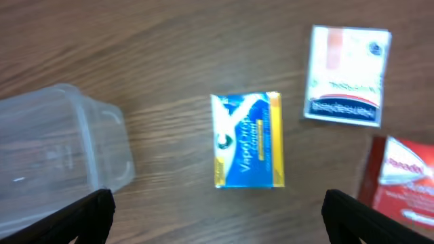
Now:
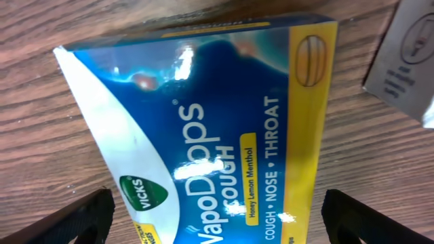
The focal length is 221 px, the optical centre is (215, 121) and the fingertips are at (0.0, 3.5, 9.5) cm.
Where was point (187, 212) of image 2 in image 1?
[238, 151]
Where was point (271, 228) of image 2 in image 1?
[268, 163]
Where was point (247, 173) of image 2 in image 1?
[260, 134]
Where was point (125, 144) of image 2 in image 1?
[223, 121]
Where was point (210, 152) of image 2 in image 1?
[248, 125]
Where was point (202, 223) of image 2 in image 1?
[243, 157]
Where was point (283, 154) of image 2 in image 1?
[270, 127]
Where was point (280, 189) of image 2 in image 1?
[271, 142]
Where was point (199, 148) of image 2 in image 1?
[245, 124]
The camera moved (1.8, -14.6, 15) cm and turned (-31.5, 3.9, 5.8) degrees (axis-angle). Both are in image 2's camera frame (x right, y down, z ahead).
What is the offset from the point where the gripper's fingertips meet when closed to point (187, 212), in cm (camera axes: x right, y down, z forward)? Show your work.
Same point in image 1: (238, 151)
Lens distortion: small
With the camera's turn undone = (238, 151) rotated by (31.5, -3.9, -5.8) degrees = (220, 22)
Disparity in y = 22 − 212 = -190 px
Pixels from centre = 22 − 121 = -99 px
Depth = (focal length × move down − pixels from centre × move ahead) ÷ disparity = (221 × (-14.6) − (-99) × 15) ÷ (-190) = (-3226.6 − (-1485)) ÷ (-190) = -1741.6 ÷ (-190) = 9.2 cm
Right of the camera = (x − centre x) × depth ÷ focal length = (187 − 215) × 9.2 ÷ 221 = -1.2 cm
Down from the camera = (y − centre y) × depth ÷ focal length = (212 − 121) × 9.2 ÷ 221 = 3.8 cm
Offset = (right, down, depth) − fingertips = (-1.2, 3.8, 9.2) − (0.0, 3.5, 9.5) = (-1.2, 0.3, -0.3) cm
If I closed now, would that point be between the fingertips? yes
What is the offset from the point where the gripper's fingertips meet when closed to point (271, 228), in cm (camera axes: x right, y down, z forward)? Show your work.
Same point in image 1: (268, 163)
Lens distortion: small
With the camera's turn undone = (268, 163) rotated by (31.5, -3.9, -5.8) degrees = (252, 33)
Disparity in y = 33 − 228 = -195 px
Pixels from centre = 33 − 121 = -88 px
Depth = (focal length × move down − pixels from centre × move ahead) ÷ disparity = (221 × (-14.6) − (-88) × 15) ÷ (-195) = (-3226.6 − (-1320)) ÷ (-195) = -1906.6 ÷ (-195) = 9.8 cm
Right of the camera = (x − centre x) × depth ÷ focal length = (271 − 215) × 9.8 ÷ 221 = 2.5 cm
Down from the camera = (y − centre y) × depth ÷ focal length = (228 − 121) × 9.8 ÷ 221 = 4.7 cm
Offset = (right, down, depth) − fingertips = (2.5, 4.7, 9.8) − (0.0, 3.5, 9.5) = (2.5, 1.2, 0.3) cm
If I closed now, would that point be between the fingertips? maybe
